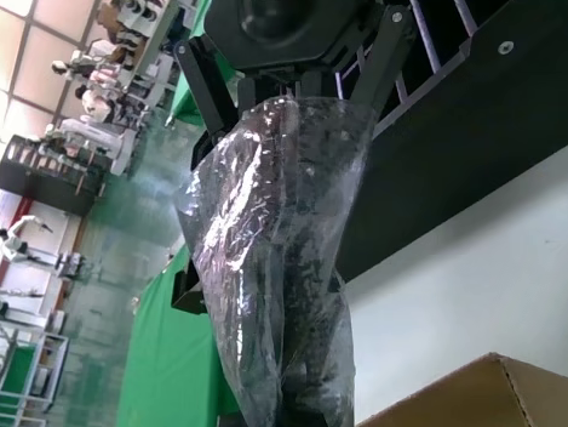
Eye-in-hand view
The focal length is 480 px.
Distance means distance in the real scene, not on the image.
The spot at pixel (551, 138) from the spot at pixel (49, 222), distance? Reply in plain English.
About 7.844 m, straight-line.
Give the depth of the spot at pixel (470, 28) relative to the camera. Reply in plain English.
I'd say 0.418 m.
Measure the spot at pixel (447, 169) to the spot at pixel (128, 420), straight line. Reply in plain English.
1.082 m or so.
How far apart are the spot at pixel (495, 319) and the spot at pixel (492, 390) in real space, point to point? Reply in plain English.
0.184 m or so.
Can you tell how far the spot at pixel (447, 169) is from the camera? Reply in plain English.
Close to 0.469 m.
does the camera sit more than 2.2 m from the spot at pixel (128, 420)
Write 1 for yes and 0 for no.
0
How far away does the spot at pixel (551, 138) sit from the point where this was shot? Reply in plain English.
I'd estimate 0.440 m.
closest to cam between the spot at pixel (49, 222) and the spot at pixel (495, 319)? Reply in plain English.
That would be the spot at pixel (495, 319).
